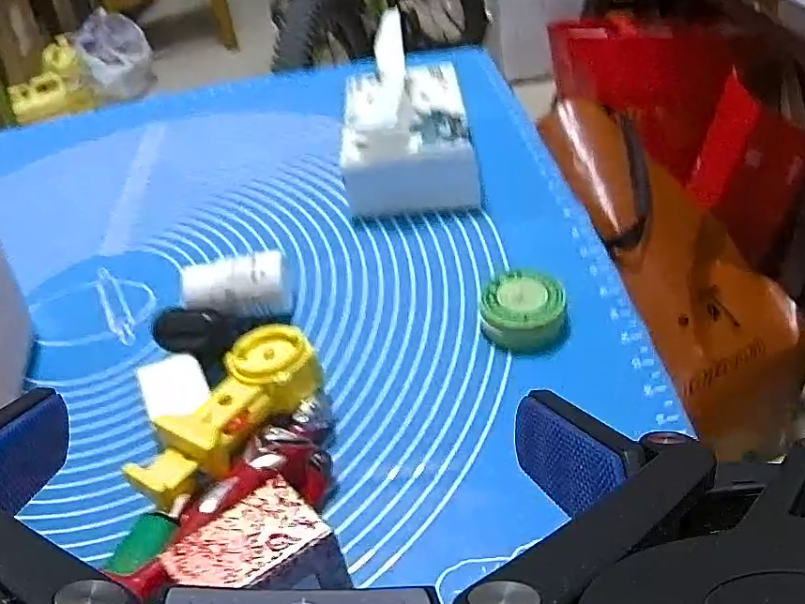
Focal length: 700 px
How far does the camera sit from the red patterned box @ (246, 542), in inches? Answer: 9.4 inches
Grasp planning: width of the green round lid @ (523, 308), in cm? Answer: 4.8 centimetres
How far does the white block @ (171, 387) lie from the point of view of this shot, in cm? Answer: 35.4 centimetres
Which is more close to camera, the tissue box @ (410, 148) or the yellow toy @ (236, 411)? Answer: The yellow toy
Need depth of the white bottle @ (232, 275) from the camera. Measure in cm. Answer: 40.2 centimetres
